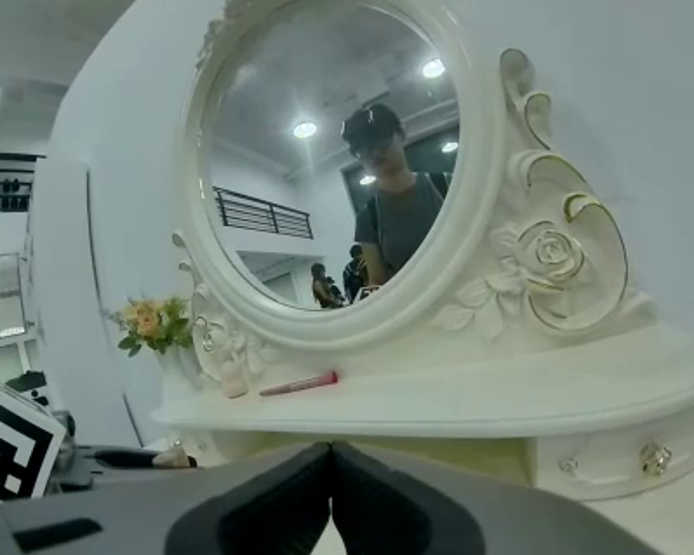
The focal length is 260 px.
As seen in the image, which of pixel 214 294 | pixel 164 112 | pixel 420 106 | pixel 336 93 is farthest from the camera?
pixel 164 112

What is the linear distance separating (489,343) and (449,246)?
112 mm

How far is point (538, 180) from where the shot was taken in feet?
0.752

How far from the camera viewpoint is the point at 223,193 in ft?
1.492

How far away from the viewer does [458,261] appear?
0.262 m

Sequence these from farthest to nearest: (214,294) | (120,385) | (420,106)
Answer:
(120,385) > (214,294) > (420,106)

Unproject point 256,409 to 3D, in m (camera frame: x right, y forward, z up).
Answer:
(-0.114, 0.292, -0.165)

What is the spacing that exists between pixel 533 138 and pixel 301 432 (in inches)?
14.89

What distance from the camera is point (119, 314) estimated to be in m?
0.429

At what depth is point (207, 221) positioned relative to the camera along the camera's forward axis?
45.2 centimetres

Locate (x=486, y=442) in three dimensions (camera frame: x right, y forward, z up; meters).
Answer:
(0.157, 0.236, -0.176)

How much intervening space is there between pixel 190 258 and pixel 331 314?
31.1 cm

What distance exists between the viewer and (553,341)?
227 millimetres

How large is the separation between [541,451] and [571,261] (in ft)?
0.554

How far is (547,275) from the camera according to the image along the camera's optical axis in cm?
22.0

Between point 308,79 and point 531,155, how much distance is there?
0.340 meters

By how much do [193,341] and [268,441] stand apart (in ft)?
0.806

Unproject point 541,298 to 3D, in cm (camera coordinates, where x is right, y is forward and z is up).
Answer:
(19.4, 23.1, -1.5)

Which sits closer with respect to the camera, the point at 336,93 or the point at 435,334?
the point at 435,334

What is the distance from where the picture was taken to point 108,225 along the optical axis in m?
0.735

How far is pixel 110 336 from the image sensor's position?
79.3cm

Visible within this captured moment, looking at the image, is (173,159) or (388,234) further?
(173,159)

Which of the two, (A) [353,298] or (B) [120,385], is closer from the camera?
(A) [353,298]
